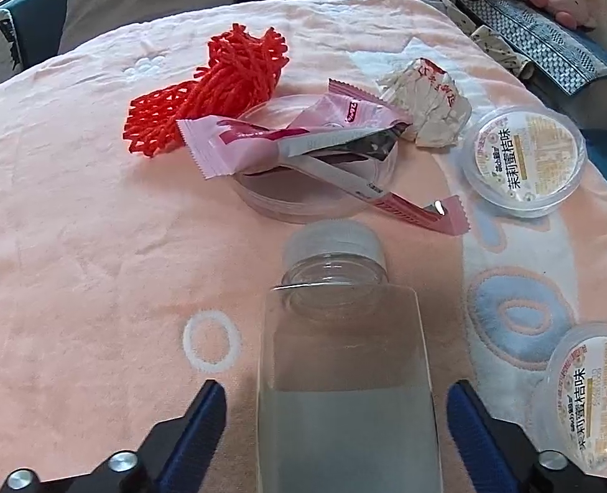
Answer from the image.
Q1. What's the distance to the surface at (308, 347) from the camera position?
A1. I'd say 10.9 cm.

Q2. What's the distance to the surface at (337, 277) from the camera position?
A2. I'd say 12.5 cm.

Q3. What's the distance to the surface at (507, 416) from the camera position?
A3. I'd say 13.1 cm.

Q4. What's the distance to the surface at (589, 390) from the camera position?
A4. I'd say 11.2 cm.

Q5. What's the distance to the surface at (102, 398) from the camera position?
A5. I'd say 13.8 cm.

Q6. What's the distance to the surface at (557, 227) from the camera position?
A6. I'd say 19.0 cm.

